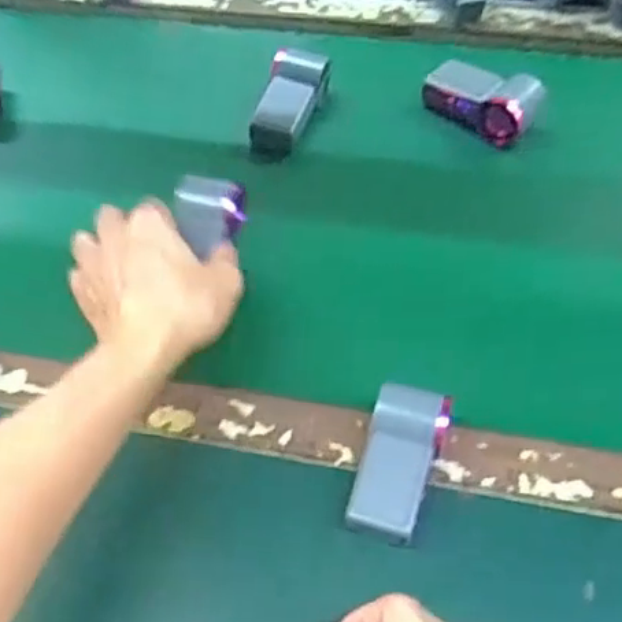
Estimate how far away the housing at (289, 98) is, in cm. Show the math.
Endpoints: (307, 51), (268, 160)
Real size ≈ 9.6 cm
Apparent size = √((307 − 268)² + (160 − 51)²) = 116 px
Focal length ≈ 820 px
Distance = focal length × real size ÷ apparent size = 820 × 9.6 ÷ 116 = 67.9 cm
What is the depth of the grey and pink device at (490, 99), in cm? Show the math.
Endpoints: (428, 74), (531, 125)
Real size ≈ 9.5 cm
Apparent size = √((531 − 428)² + (125 − 74)²) = 115 px
Distance = focal length × real size ÷ apparent size = 820 × 9.5 ÷ 115 = 67.7 cm
